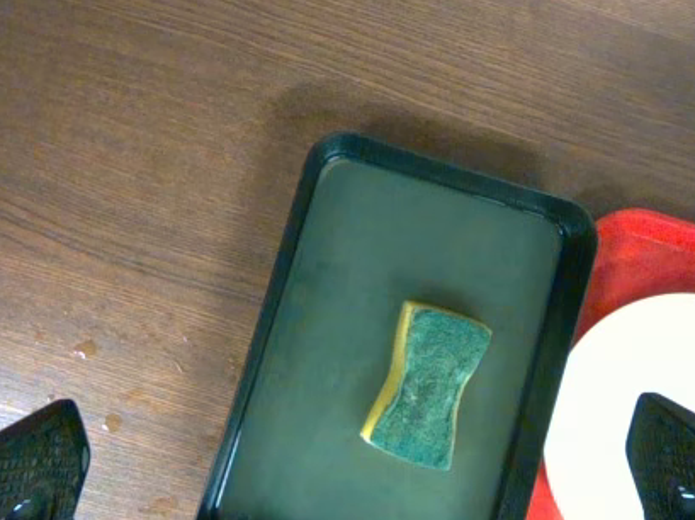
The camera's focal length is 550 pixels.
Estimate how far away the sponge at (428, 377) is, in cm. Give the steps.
Physical size ~ 9.2 cm
Edges: (402, 457), (450, 314)
Apparent size = sqrt((450 - 402)**2 + (457 - 314)**2) = 151 px
Depth = focal length * physical size / apparent size = 550 * 9.2 / 151 = 33.5 cm
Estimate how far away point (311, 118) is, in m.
0.379
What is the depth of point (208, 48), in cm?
37.9
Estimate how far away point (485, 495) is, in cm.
36.1
